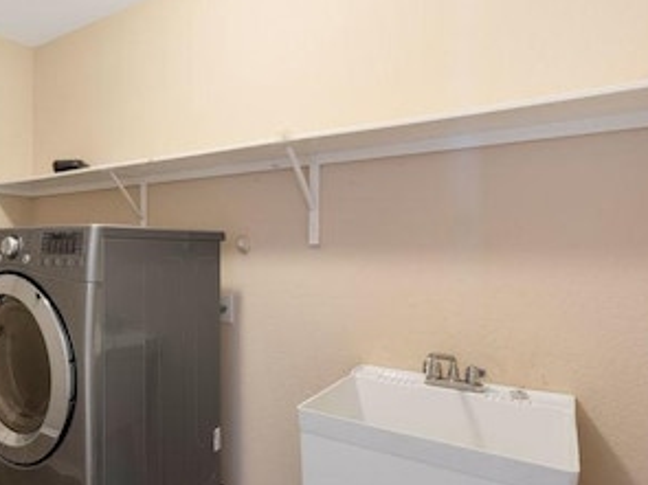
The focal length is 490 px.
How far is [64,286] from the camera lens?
1.21 m

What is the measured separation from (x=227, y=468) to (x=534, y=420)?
109 centimetres

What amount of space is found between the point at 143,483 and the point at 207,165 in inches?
46.2

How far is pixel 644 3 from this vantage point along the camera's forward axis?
1533mm

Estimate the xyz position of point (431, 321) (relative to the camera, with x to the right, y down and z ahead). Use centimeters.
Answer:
(29, 24, 169)

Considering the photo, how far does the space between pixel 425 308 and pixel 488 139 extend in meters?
0.53

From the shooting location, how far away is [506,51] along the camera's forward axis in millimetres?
1644

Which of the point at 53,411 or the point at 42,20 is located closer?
the point at 53,411

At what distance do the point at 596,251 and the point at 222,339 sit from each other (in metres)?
1.22

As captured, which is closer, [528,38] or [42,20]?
[528,38]

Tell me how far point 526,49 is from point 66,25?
2.03 m

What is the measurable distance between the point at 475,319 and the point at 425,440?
1.86ft

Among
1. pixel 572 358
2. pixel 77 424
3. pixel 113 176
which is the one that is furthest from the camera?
pixel 113 176

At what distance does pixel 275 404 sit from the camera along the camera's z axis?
1.88 metres

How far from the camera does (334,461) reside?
48.5 inches

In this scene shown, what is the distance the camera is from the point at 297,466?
185cm

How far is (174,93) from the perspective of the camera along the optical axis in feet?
6.80

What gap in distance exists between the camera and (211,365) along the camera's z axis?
69.0 inches

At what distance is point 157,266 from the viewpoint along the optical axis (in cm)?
145

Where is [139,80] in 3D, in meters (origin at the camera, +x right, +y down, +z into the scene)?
(-0.88, -0.77, 2.15)

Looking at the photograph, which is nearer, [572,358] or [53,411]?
[53,411]

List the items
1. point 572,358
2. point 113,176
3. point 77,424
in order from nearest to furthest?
point 77,424 < point 572,358 < point 113,176

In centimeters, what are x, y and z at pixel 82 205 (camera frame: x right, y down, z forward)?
(-125, -19, 228)
